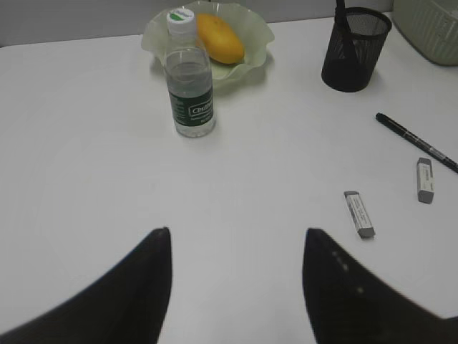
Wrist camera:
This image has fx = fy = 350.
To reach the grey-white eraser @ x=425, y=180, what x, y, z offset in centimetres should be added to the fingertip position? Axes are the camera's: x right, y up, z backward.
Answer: (24.2, 0.8, -32.3)
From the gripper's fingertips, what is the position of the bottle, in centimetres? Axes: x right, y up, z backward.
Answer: (-5.1, 14.2, -30.0)
